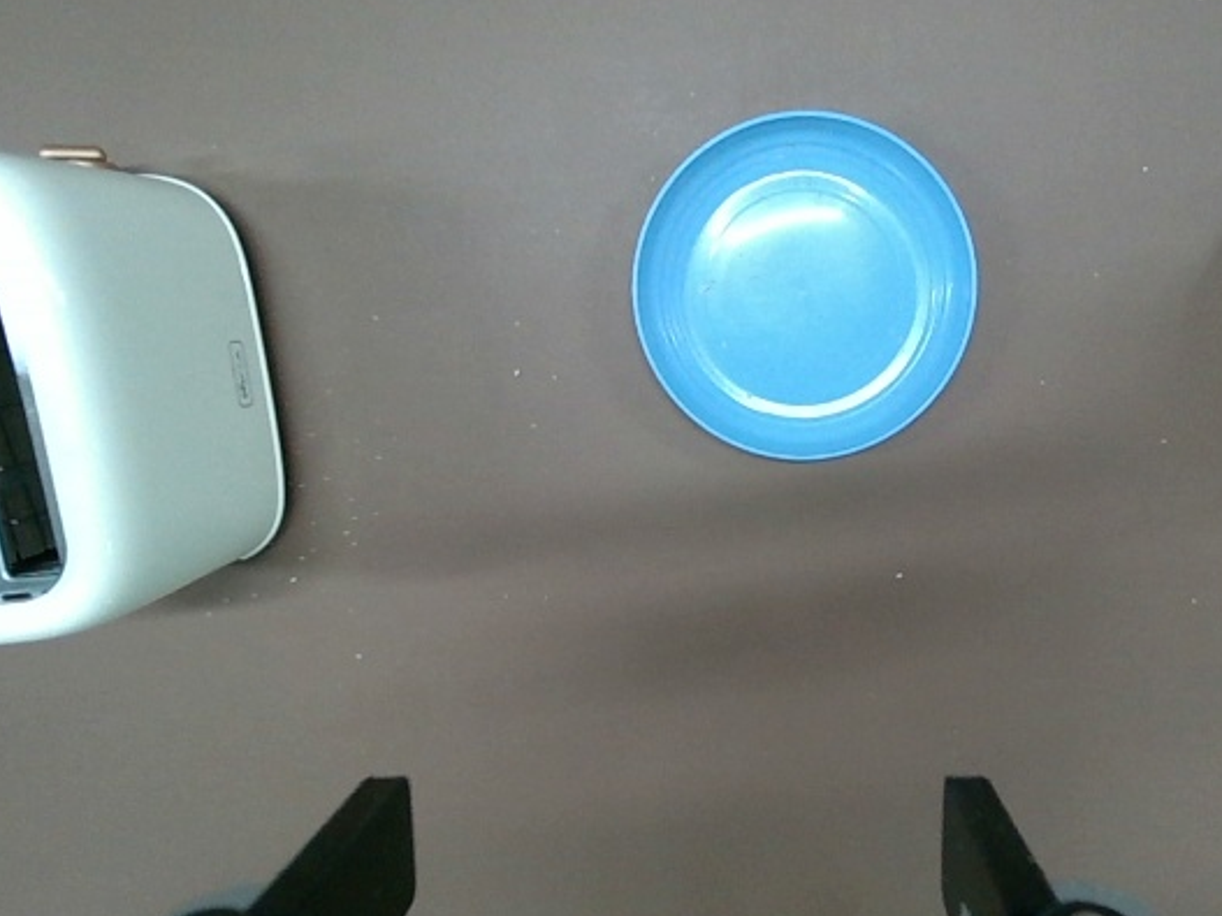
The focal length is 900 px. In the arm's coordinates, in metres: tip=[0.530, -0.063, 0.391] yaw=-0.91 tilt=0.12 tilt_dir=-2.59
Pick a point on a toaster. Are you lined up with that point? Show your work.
Toaster: at (135, 451)
Spot straight below the gripper: (728, 428)
Gap right in the image ≈ -0.273 m
Gap up in the image ≈ 0.016 m, after correcting for the viewing angle (in raw pixels, the point is below the landing spot)
Image right, in the arm's axes = (cos(yaw), sin(yaw)) = (cos(-0.91), sin(-0.91)) = (0.614, -0.790)
Image up, in the arm's axes = (-sin(yaw), cos(yaw)) = (0.790, 0.614)
Move = gap right · image right + gap up · image up = -0.273 · (0.614, -0.790) + 0.016 · (0.790, 0.614) = (-0.155, 0.225) m
Target = tip + move = (0.530, -0.063) + (-0.155, 0.225) = (0.375, 0.162) m
Distance to move = √((-0.155)² + 0.225²) = 0.273 m
Lined up (within 0.02 m)? 0.273 ≥ 0.02, so no
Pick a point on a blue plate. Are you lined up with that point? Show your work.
Blue plate: at (805, 272)
Spot straight below the gripper: (728, 428)
Gap right in the image ≈ 0.047 m
Gap up in the image ≈ 0.090 m
Image right, in the arm's axes = (cos(yaw), sin(yaw)) = (cos(-0.91), sin(-0.91)) = (0.614, -0.790)
Image up, in the arm's axes = (-sin(yaw), cos(yaw)) = (0.790, 0.614)
Move = gap right · image right + gap up · image up = 0.047 · (0.614, -0.790) + 0.090 · (0.790, 0.614) = (0.100, 0.018) m
Target = tip + move = (0.530, -0.063) + (0.100, 0.018) = (0.630, -0.045) m
Distance to move = √(0.100² + 0.018²) = 0.102 m
Lined up (within 0.02 m)? 0.102 ≥ 0.02, so no
